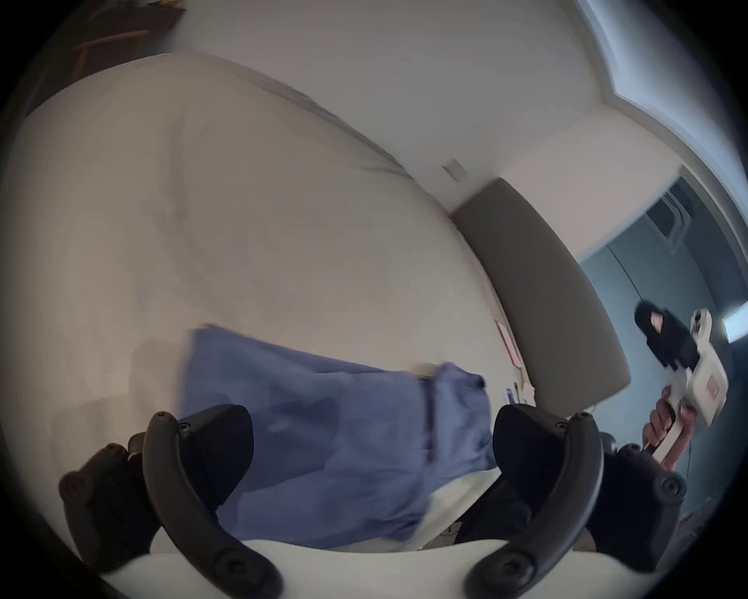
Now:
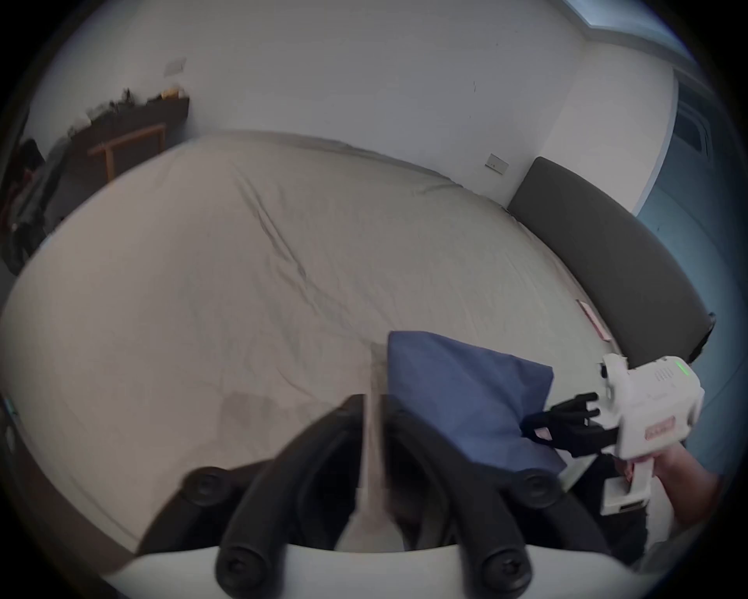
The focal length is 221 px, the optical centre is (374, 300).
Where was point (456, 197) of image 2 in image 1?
[402, 185]
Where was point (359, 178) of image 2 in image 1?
[304, 134]
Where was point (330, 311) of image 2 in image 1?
[193, 266]
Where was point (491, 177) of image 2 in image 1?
[445, 180]
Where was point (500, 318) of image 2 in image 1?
[404, 319]
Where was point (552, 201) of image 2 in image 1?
[497, 221]
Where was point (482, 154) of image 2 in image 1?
[443, 156]
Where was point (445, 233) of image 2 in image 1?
[373, 214]
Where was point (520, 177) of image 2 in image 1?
[474, 190]
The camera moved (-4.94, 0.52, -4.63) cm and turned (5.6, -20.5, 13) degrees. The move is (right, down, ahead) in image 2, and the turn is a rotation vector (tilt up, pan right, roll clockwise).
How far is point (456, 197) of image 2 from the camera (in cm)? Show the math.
In image 1: (402, 185)
Lens distortion: too large to triangulate
Depth by eye ≈ 91.0 cm
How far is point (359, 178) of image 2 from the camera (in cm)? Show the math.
In image 1: (304, 134)
Lens distortion: too large to triangulate
Depth by eye ≈ 61.9 cm
